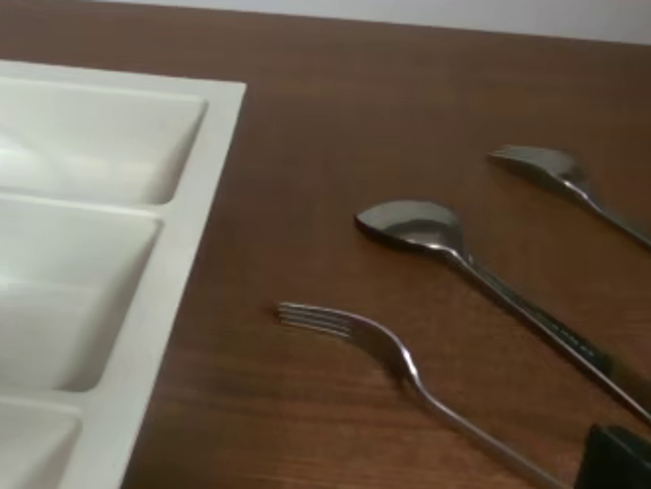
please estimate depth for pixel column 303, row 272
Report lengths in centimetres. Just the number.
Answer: 33.9
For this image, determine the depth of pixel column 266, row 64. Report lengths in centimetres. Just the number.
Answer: 50.8
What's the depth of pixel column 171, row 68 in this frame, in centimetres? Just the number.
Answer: 48.9
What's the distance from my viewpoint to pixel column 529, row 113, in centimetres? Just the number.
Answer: 48.5
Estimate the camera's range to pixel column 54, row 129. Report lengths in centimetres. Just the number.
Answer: 37.2
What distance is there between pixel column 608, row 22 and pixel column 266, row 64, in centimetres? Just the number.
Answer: 31.4
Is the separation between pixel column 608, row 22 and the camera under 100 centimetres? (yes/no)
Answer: Yes
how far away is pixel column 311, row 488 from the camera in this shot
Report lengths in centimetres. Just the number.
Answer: 25.2
